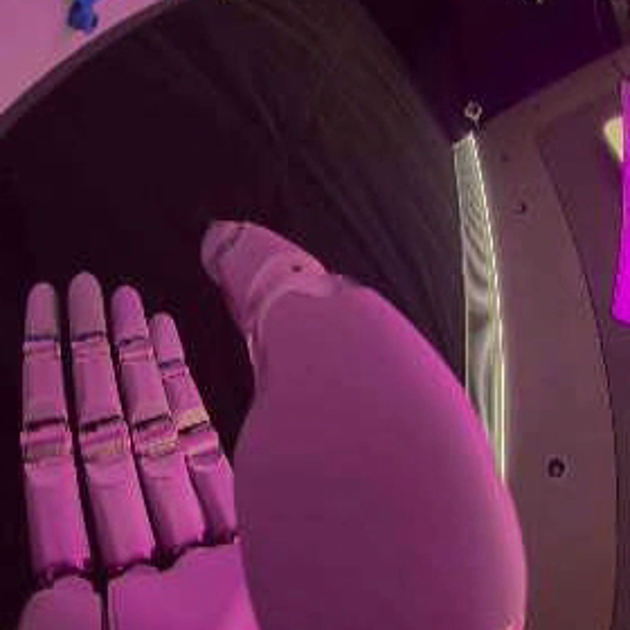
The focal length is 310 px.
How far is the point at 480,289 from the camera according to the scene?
6.421 feet

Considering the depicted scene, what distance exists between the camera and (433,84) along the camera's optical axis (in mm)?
2248

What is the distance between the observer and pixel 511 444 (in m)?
1.498

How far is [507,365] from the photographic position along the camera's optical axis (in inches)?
66.50

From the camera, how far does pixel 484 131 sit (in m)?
2.365

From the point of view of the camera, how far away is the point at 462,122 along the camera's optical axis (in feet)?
8.007

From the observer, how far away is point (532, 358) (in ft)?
5.150

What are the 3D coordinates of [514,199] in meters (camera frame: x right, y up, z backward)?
(1.483, 0.709, -1.974)

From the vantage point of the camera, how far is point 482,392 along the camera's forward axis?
1.693m

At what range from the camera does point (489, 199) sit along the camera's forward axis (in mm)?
2169

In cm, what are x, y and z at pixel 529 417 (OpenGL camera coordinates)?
(124.5, -41.7, -147.0)
